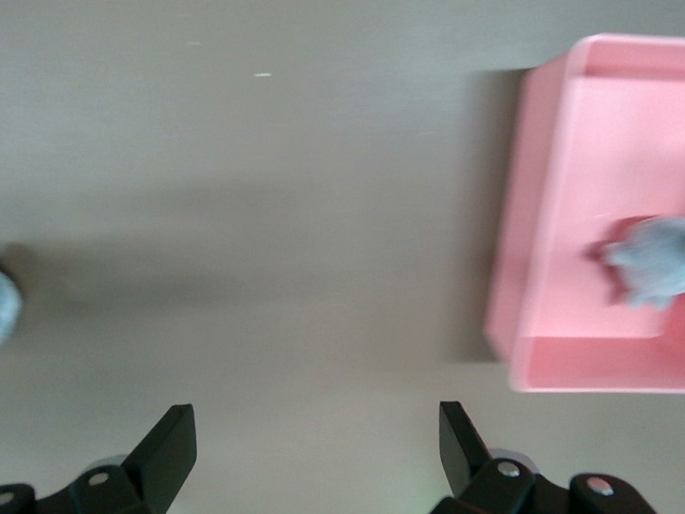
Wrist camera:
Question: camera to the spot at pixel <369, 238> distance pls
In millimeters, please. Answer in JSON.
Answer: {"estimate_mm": 458}

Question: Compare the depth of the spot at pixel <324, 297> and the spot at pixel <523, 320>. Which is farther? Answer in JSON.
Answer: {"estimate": "spot at pixel <324, 297>"}

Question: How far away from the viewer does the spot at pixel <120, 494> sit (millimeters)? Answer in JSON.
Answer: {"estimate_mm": 96}

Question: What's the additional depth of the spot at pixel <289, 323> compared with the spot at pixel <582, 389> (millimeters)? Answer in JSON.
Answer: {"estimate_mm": 74}

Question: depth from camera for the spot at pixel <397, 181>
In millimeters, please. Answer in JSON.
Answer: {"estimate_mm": 441}

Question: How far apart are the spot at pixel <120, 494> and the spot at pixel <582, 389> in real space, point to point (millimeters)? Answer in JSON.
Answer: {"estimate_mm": 434}

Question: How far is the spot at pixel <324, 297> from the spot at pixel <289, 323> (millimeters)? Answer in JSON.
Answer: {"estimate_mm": 53}

